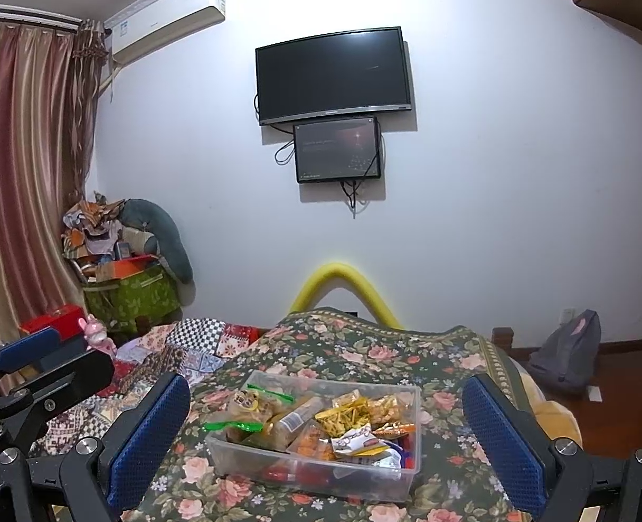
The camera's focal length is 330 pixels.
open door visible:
no
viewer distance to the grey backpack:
1.08m
